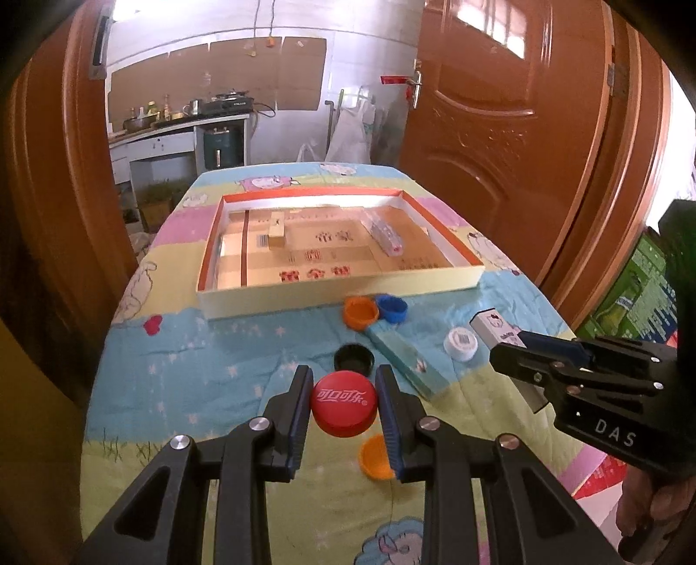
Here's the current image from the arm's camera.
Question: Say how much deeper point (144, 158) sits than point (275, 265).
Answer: Around 87cm deeper.

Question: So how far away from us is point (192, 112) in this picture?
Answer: About 134cm.

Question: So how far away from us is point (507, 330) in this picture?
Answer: It's about 16cm away.

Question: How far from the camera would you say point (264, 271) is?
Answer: Looks like 27cm.

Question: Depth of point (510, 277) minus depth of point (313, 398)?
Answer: It's 22cm deeper.

